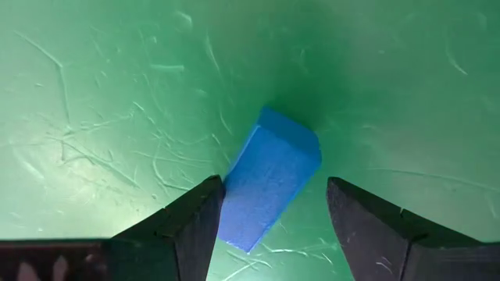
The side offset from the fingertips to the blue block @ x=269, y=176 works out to 0.003m to the left.
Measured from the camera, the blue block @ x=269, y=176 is 0.099m away.
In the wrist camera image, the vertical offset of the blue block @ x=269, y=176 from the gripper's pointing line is 0.009m up.
